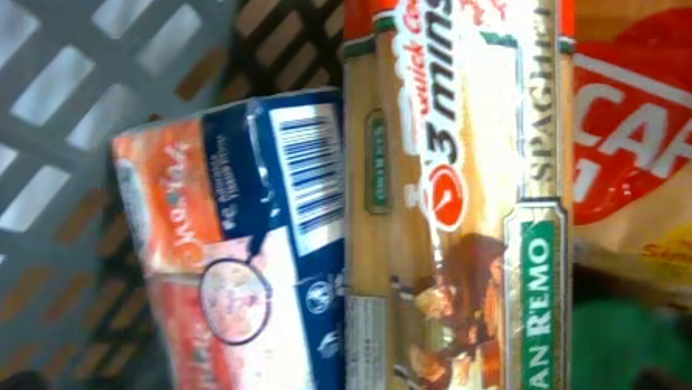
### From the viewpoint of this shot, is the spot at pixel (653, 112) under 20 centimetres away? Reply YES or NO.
YES

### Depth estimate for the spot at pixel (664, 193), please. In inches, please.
About 6.4 inches

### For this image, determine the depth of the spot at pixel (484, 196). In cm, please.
About 12.0 centimetres

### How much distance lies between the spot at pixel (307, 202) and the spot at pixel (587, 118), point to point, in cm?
About 10.0 centimetres

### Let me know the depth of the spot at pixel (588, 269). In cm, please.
About 20.2 centimetres

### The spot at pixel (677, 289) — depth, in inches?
About 7.5 inches

